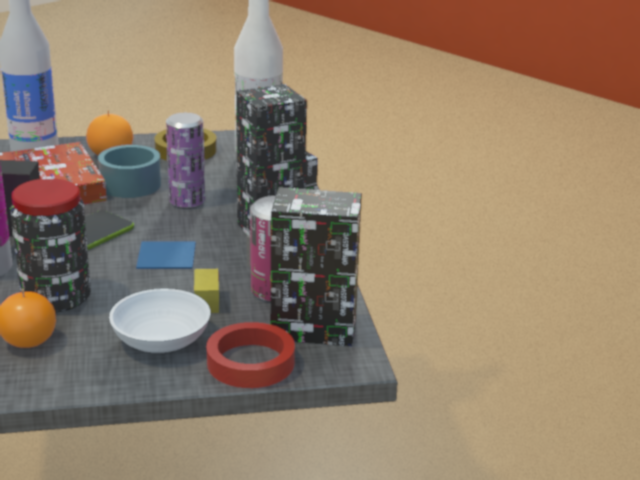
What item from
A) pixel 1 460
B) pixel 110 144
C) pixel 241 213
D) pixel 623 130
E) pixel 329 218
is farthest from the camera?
pixel 623 130

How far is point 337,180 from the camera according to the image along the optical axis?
3.212 m

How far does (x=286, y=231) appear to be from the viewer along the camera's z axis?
1.230m

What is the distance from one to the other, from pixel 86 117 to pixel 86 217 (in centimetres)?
213.5

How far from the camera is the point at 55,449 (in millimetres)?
2073

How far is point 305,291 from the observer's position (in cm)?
126.3

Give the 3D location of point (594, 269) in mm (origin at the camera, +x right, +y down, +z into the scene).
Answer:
(694, 75, 2762)

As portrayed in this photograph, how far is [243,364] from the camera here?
121.0 cm

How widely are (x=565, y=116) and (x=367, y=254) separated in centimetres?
125.9

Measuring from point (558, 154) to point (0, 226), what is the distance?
2352mm

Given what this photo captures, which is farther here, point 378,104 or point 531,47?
point 531,47

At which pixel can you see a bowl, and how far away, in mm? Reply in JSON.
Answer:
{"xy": [160, 319], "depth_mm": 1323}

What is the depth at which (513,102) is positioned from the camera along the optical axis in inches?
151.33

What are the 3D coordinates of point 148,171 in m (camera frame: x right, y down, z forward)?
(-0.257, -0.103, 1.636)

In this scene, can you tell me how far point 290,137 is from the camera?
4.811ft

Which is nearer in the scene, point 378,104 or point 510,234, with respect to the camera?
point 510,234

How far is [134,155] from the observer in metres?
1.700

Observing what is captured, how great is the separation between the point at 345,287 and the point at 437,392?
106.9 centimetres
